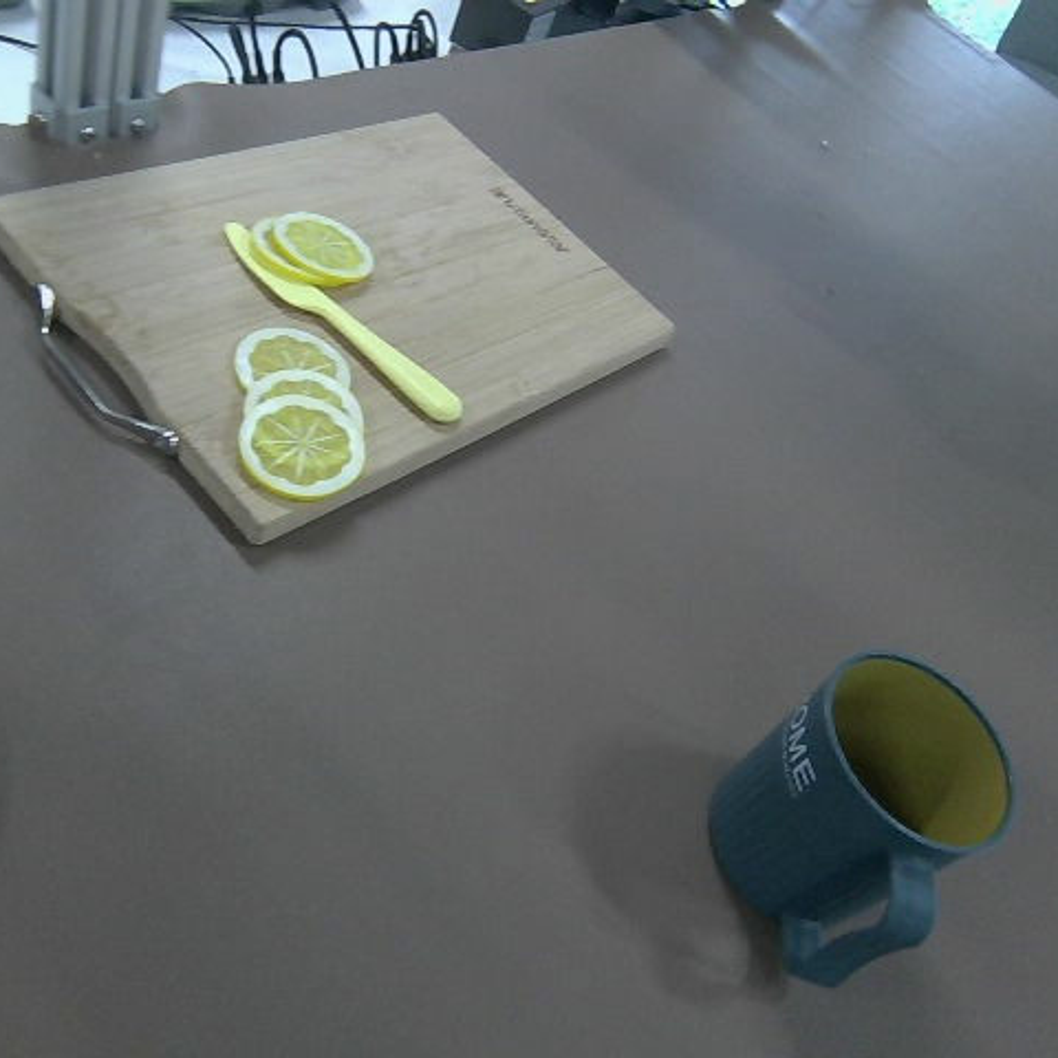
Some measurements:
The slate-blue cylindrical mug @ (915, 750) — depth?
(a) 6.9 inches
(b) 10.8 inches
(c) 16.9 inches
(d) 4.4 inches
c
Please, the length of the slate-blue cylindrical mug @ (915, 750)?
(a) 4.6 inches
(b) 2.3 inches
a
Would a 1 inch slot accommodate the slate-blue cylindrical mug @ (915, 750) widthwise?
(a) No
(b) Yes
a
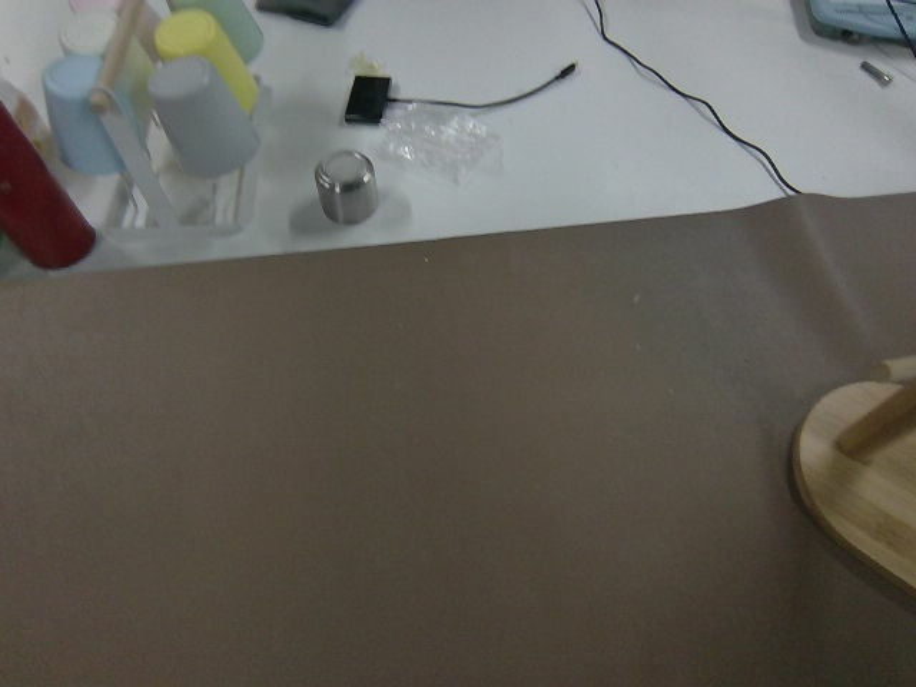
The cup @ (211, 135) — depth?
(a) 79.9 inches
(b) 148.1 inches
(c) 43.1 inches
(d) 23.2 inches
d
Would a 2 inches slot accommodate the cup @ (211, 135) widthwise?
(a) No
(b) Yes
a
